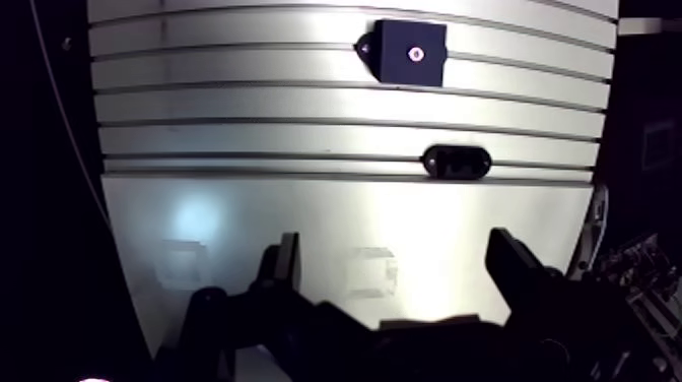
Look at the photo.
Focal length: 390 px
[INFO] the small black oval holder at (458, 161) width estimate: 5 cm
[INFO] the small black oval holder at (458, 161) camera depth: 52 cm
